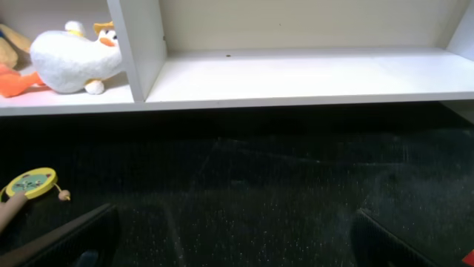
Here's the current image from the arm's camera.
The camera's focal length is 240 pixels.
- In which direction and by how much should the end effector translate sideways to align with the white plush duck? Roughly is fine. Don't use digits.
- nineteen centimetres left
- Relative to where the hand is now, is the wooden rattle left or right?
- left
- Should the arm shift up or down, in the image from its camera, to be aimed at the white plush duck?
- up
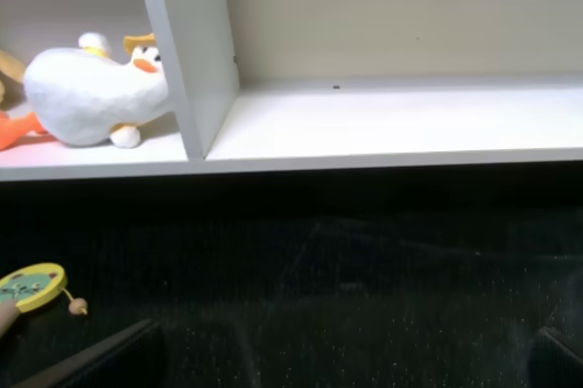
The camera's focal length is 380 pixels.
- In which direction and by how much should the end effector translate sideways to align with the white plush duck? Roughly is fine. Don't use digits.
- nineteen centimetres left
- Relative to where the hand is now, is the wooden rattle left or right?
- left
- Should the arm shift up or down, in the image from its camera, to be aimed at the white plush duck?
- up
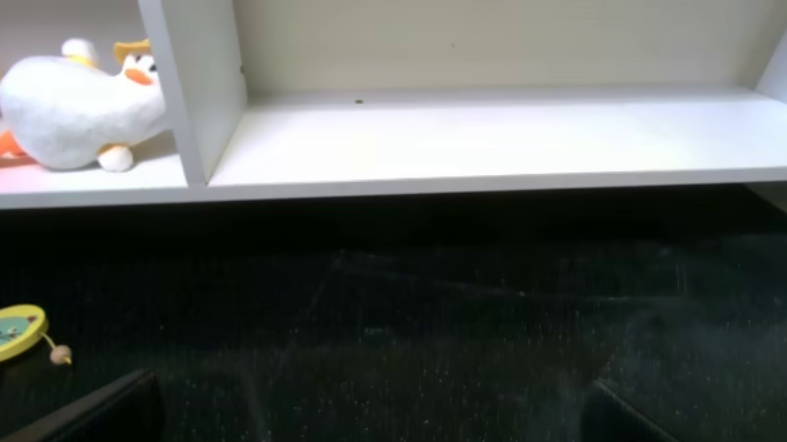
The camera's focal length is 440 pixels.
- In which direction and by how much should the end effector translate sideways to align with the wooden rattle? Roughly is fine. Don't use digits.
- twenty-five centimetres left
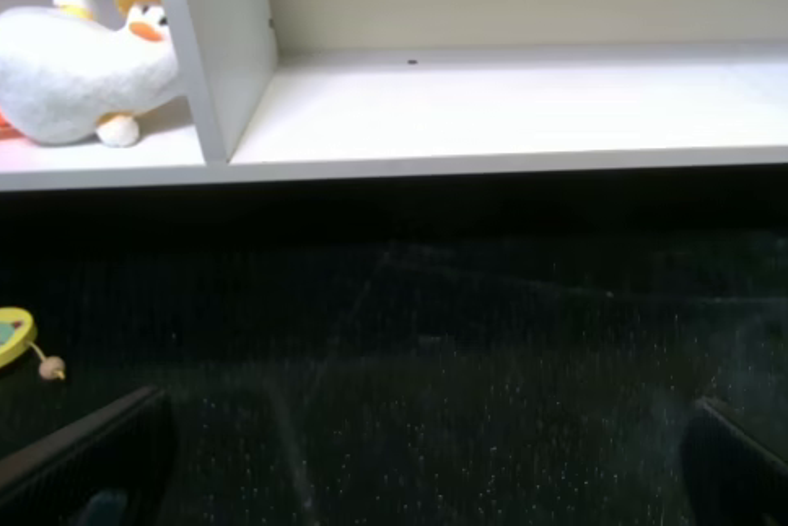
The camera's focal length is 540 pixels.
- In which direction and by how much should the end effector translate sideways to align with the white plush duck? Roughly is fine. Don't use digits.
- nineteen centimetres left
